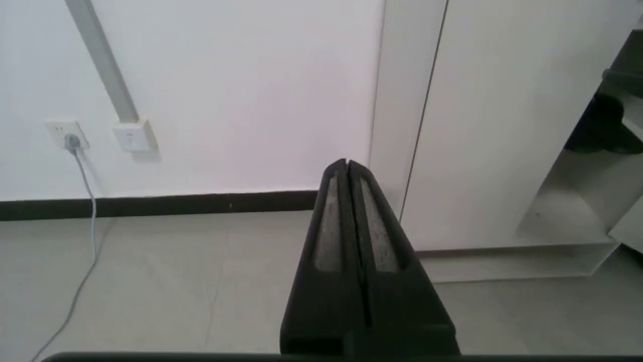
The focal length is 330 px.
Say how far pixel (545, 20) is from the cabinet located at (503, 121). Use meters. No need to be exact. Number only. 0.12
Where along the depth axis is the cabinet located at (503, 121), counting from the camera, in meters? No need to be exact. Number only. 0.41
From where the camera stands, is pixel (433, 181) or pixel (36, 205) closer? pixel (433, 181)
